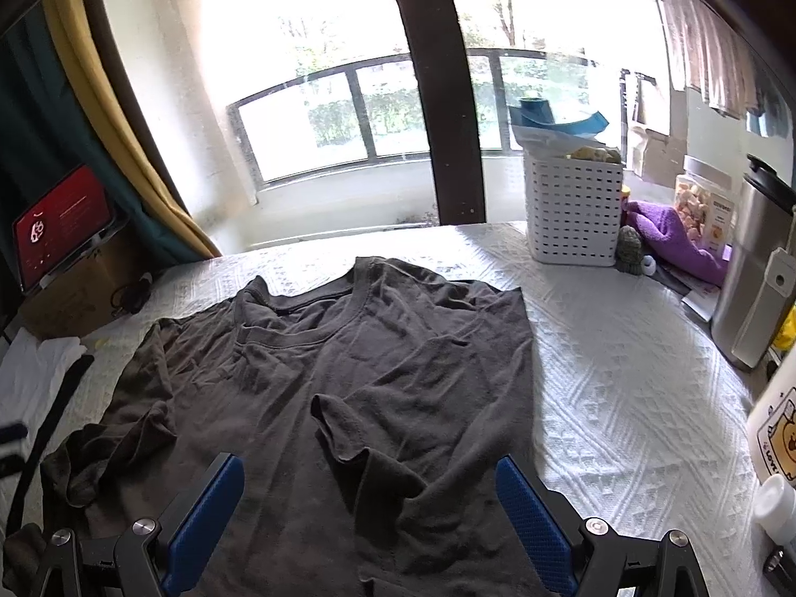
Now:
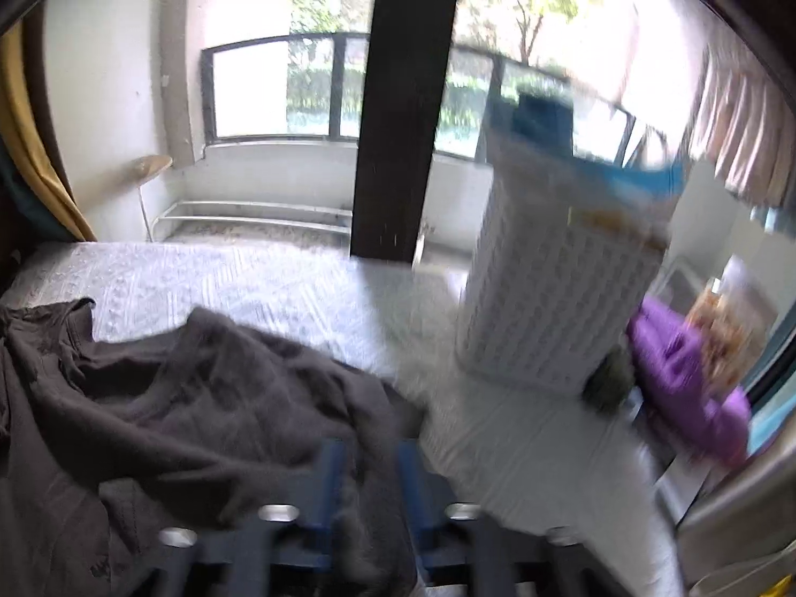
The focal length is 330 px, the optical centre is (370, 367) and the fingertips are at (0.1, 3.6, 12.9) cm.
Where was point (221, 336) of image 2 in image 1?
[382, 269]
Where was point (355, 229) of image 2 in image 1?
[441, 210]
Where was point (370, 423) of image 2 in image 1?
[486, 304]
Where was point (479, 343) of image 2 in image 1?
[543, 243]
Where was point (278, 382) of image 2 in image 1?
[423, 294]
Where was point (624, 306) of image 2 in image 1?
[612, 200]
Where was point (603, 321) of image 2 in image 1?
[604, 213]
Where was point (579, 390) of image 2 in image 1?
[612, 261]
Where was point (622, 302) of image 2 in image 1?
[610, 198]
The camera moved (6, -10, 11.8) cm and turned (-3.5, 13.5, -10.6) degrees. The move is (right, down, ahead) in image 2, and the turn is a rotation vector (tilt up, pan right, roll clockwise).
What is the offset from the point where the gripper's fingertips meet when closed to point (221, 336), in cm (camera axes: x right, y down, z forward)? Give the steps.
In image 1: (382, 269)
Lens distortion: too large to triangulate
Depth by eye ≈ 18.5 cm
Right of the camera ≈ -9.0 cm
Down from the camera ≈ -1.9 cm
From the fingertips = (right, down, depth) - fingertips = (-9.0, -1.9, 18.5) - (0.1, 3.6, 12.9) = (-9.1, -5.5, 5.6) cm
Between the fingers? no
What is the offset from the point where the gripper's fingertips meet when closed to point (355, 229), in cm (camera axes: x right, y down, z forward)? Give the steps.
In image 1: (441, 210)
Lens distortion: too large to triangulate
Depth by eye ≈ 30.6 cm
Right of the camera ≈ -1.4 cm
Down from the camera ≈ -13.7 cm
From the fingertips = (right, down, depth) - fingertips = (-1.4, -13.7, 30.6) - (0.1, 3.6, 12.9) = (-1.5, -17.3, 17.7) cm
Between the fingers? no
